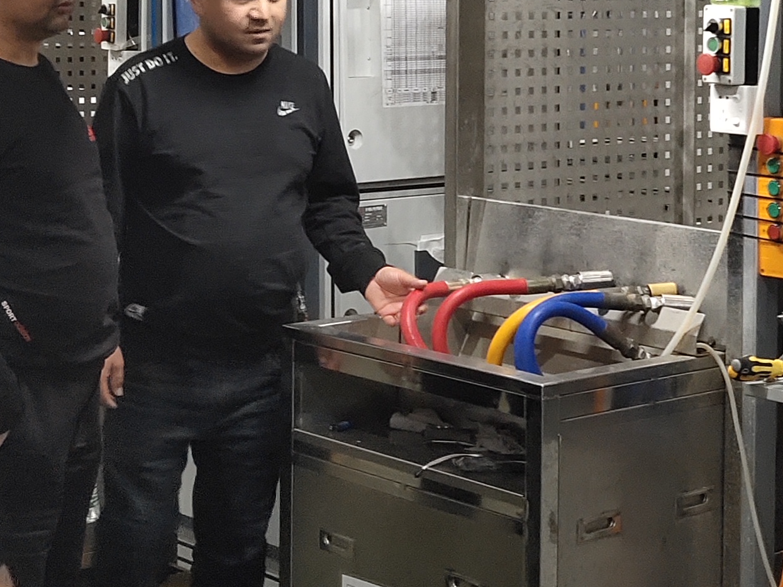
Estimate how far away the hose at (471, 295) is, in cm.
409.2
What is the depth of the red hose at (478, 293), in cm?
409.2
